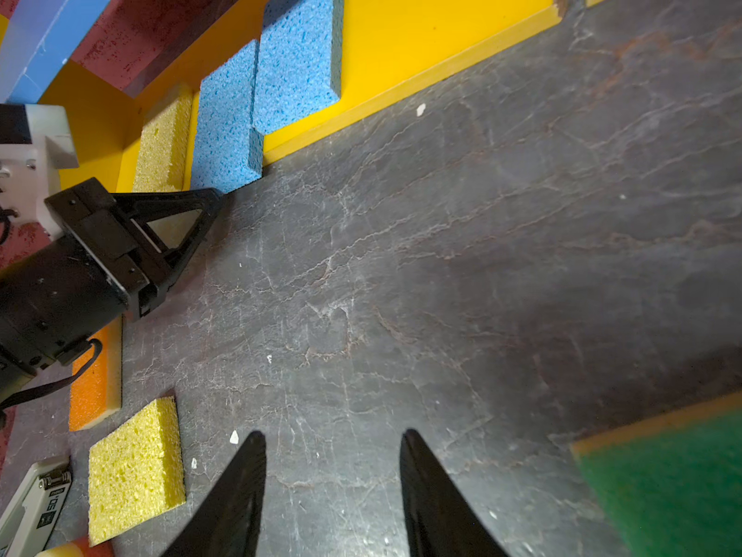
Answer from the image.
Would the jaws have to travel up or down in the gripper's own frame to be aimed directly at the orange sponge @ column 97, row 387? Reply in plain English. For pointing at the orange sponge @ column 97, row 387, the required vertical shift in the gripper frame is down.
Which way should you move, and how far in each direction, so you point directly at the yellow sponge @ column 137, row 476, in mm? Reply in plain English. 154 millimeters left and 161 millimeters down should do it.
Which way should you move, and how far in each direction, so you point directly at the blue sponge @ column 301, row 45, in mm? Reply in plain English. 21 millimeters left and 125 millimeters up should do it.
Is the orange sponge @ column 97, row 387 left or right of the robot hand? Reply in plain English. That's left.
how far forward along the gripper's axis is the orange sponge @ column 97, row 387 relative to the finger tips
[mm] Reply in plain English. It's 167 millimeters.
